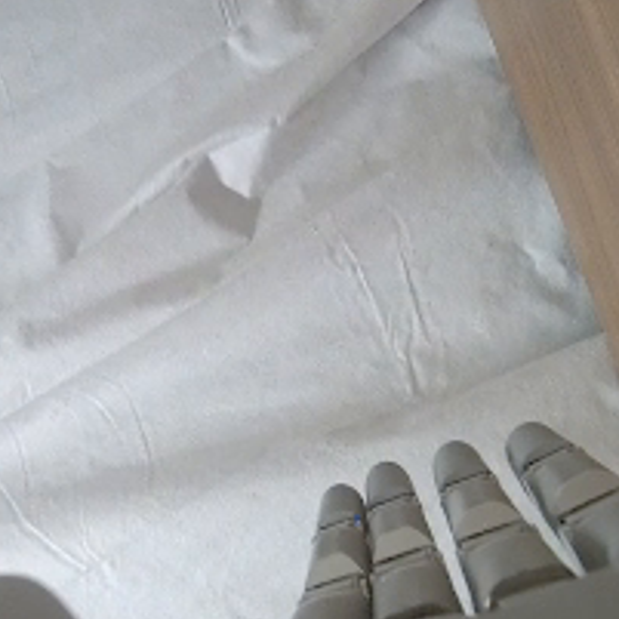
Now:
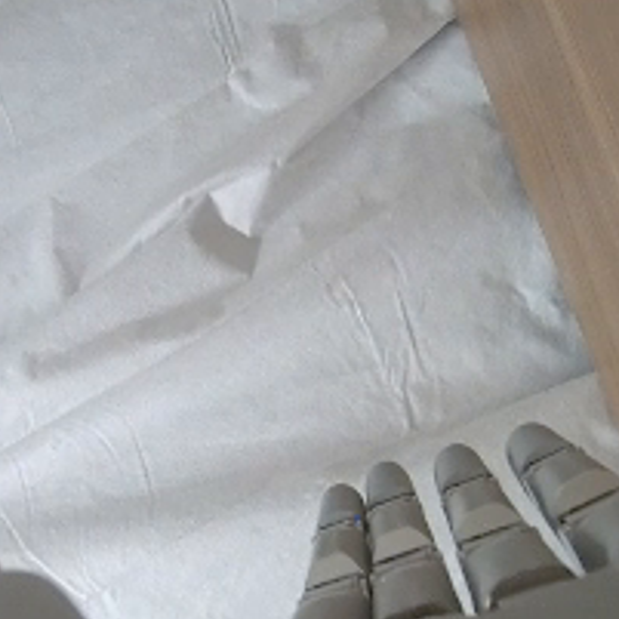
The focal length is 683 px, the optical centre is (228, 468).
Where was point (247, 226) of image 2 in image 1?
[247, 188]
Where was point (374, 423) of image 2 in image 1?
[376, 388]
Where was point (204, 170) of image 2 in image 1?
[202, 131]
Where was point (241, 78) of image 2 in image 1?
[240, 35]
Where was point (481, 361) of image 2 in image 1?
[486, 324]
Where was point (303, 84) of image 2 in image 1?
[303, 40]
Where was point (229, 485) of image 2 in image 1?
[229, 453]
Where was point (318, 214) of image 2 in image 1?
[319, 174]
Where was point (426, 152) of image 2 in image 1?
[430, 109]
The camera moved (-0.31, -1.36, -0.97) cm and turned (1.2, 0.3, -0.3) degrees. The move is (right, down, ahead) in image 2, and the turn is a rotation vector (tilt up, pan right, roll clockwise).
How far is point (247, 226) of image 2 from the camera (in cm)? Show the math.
Match in image 1: (247, 188)
Lens distortion: small, but non-square pixels can throw off triangulation
Depth by eye ≈ 62.5 cm
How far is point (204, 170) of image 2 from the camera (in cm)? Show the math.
Match in image 1: (202, 131)
Lens distortion: small, but non-square pixels can throw off triangulation
Depth by eye ≈ 63.9 cm
